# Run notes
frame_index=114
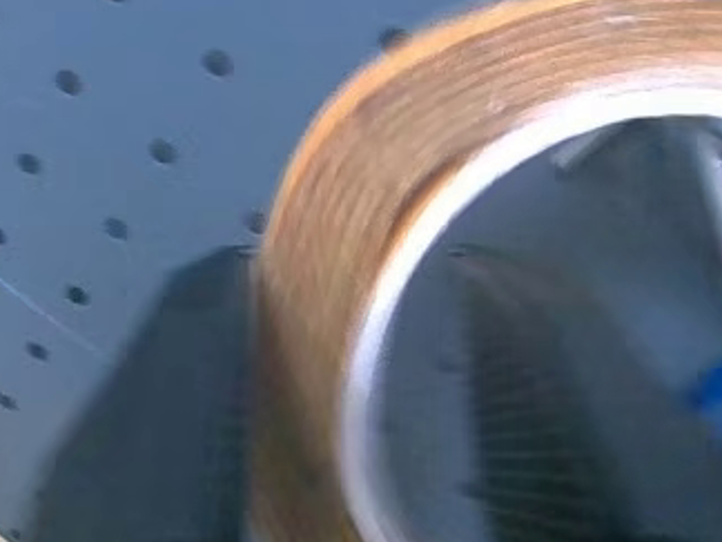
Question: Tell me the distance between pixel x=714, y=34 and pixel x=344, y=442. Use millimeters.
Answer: 59

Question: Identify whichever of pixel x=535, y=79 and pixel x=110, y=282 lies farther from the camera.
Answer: pixel x=110, y=282

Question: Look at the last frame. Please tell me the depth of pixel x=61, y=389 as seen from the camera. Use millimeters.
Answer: 220

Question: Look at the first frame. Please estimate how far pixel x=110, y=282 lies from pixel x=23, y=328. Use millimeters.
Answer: 33

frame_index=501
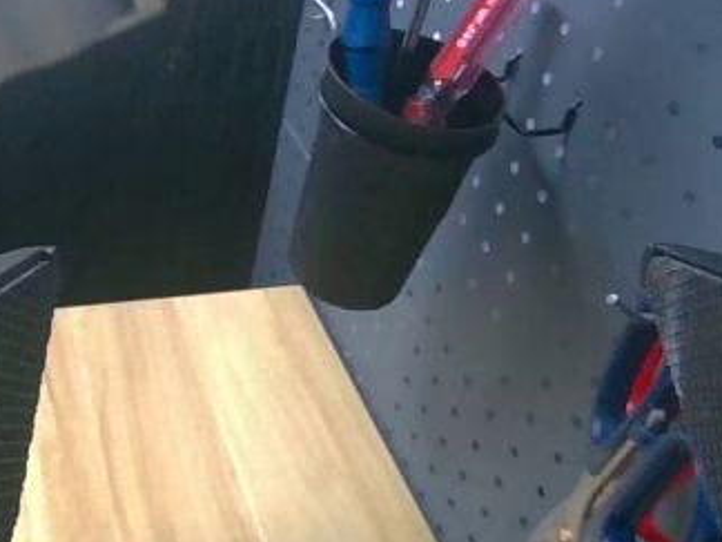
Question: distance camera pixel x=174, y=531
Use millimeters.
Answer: 489

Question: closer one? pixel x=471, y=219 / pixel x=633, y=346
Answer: pixel x=633, y=346

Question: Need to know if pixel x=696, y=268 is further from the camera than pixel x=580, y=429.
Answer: no

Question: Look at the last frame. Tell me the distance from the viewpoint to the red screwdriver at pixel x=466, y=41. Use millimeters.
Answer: 376

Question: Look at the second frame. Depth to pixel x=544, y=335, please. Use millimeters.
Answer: 421

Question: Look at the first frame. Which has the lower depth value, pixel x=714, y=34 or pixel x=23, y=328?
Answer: pixel x=714, y=34

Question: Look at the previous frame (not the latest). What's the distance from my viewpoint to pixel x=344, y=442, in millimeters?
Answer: 98

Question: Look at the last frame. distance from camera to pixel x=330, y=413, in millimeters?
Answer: 590

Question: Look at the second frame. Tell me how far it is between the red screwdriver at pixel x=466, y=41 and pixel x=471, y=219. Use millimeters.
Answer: 117

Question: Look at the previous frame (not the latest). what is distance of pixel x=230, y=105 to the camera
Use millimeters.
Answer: 164

